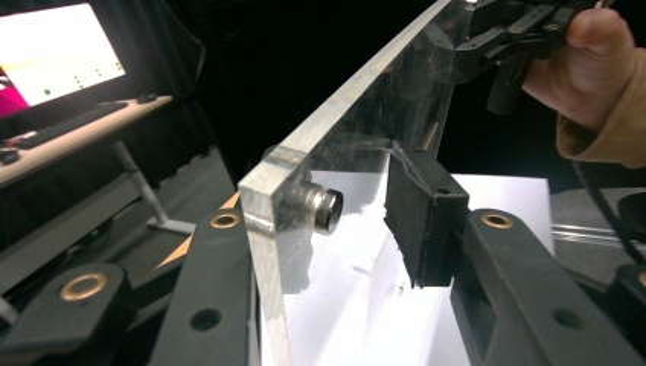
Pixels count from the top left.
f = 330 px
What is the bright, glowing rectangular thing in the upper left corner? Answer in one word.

Screen

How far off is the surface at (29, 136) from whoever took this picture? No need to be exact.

135 centimeters.

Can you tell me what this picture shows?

Black gripper fingers are around a clear plastic panel with a metal fastener in it, above a white surface, with a person's hand at the upper right and a desk with a lit screen in the background.

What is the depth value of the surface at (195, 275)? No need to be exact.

6 centimeters.

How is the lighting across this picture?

The background is very dark, while the white surface below and the area at the upper left are brightly lit.

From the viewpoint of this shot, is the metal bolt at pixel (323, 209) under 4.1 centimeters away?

No.

